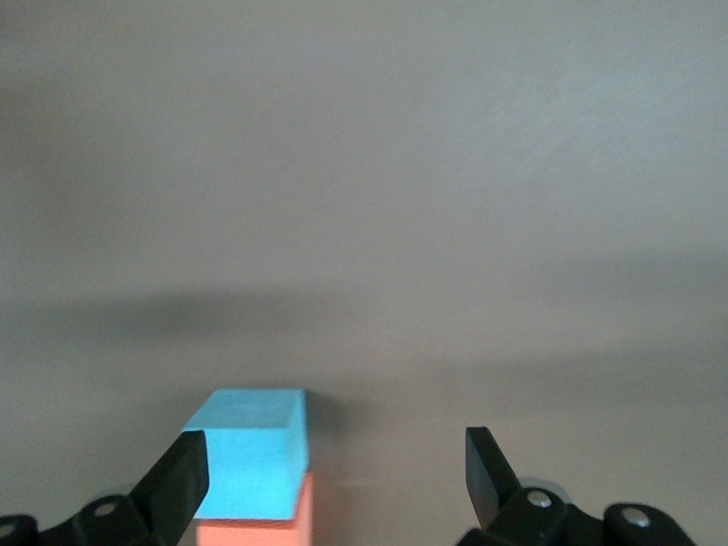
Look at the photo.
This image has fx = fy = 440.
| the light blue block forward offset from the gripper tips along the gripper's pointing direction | 3 inches |
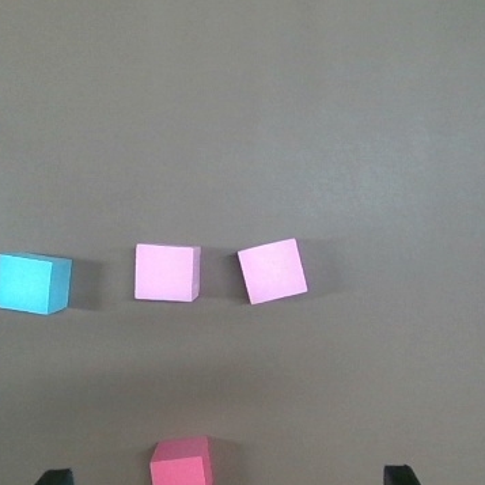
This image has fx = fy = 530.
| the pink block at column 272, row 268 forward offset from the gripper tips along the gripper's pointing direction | 16 inches |
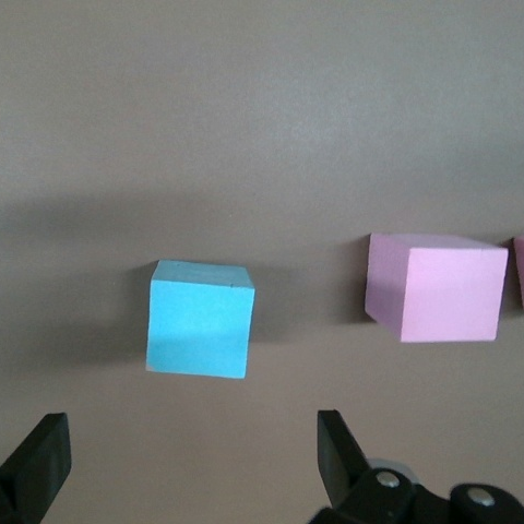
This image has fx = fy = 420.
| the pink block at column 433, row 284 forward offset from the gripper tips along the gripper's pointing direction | 4 inches |
